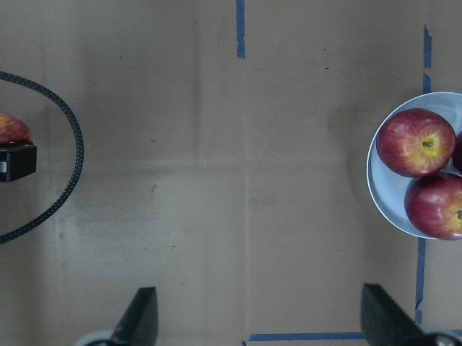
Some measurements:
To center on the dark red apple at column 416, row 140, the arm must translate right.
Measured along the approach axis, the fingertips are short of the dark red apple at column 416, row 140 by 21.2cm.
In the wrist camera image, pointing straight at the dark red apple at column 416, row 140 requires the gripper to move up.
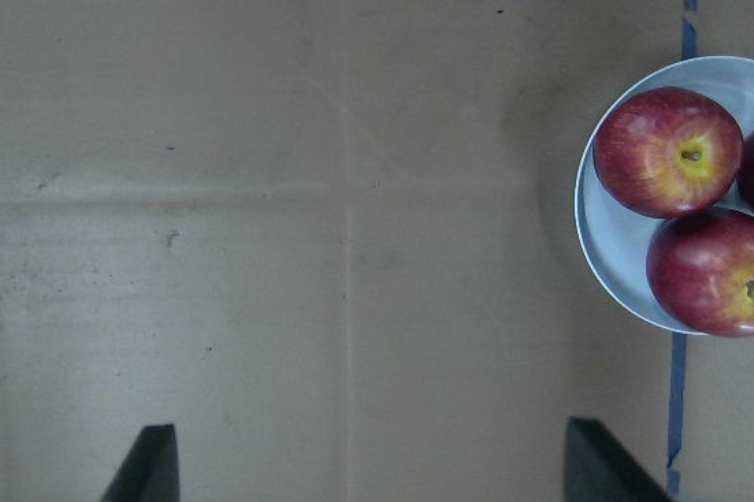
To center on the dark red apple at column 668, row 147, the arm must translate right.
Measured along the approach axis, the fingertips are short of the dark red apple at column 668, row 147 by 21.2cm.
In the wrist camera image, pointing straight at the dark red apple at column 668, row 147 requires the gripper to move up.
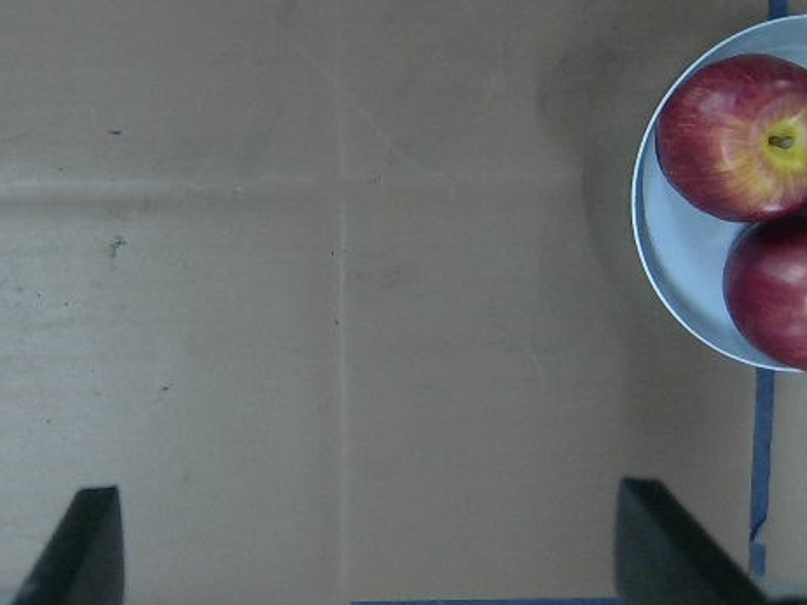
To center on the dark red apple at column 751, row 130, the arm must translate right.
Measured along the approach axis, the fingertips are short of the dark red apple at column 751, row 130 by 21.1cm.
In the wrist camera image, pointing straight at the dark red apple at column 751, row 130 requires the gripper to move up.
